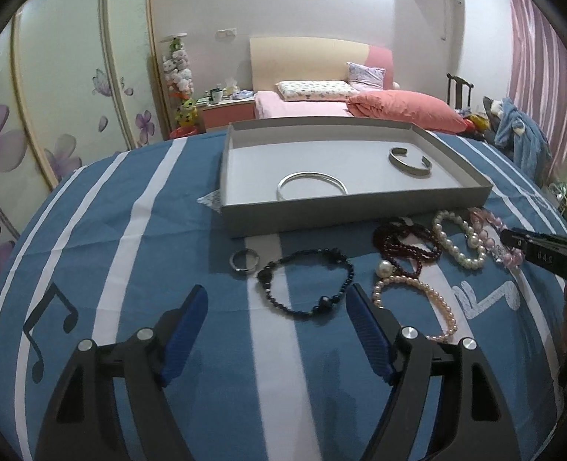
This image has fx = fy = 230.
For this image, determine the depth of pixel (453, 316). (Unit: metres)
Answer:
I'd estimate 0.124 m.
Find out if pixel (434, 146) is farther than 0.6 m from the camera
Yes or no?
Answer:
No.
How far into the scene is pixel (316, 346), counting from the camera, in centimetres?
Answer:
I'd say 12.3 cm.
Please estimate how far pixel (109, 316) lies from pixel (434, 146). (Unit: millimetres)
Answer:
Just about 469 mm.
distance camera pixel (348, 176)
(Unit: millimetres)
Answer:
Depth: 253 mm.
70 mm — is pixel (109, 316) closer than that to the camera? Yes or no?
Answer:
No.
